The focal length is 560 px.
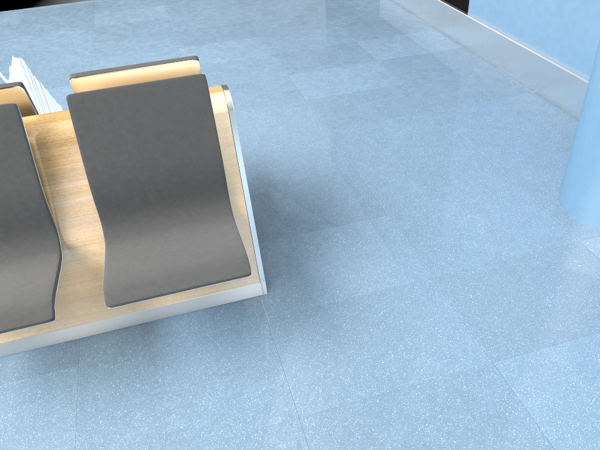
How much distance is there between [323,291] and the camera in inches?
94.2

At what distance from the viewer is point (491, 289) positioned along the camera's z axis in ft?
7.67

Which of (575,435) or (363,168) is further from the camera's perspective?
(363,168)

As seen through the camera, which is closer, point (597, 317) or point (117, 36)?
point (597, 317)

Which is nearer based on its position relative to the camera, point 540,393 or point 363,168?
point 540,393

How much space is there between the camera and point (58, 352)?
7.24 ft

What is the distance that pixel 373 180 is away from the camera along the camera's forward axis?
3.07m

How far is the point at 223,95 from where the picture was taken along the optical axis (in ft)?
7.15

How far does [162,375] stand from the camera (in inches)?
82.1

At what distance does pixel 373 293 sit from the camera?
2362mm

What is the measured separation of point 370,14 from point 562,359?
429 centimetres

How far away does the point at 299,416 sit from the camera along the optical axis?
1908mm

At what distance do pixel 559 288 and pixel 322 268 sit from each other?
39.4 inches

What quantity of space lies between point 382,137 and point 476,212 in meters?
0.91

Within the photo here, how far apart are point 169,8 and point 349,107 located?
3149 millimetres

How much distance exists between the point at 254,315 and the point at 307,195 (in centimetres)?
90

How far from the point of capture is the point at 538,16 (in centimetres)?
371

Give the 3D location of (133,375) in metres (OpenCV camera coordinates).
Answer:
(-0.62, 0.56, 2.09)

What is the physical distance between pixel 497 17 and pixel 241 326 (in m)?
3.20

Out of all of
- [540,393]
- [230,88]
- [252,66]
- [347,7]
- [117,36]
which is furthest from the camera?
[347,7]

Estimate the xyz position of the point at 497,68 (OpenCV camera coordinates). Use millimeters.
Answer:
(1493, -1184, 4227)

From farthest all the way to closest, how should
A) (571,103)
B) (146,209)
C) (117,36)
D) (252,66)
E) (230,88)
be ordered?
(117,36) → (252,66) → (230,88) → (571,103) → (146,209)

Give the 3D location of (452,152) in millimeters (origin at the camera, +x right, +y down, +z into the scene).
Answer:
(891, -420, 3261)
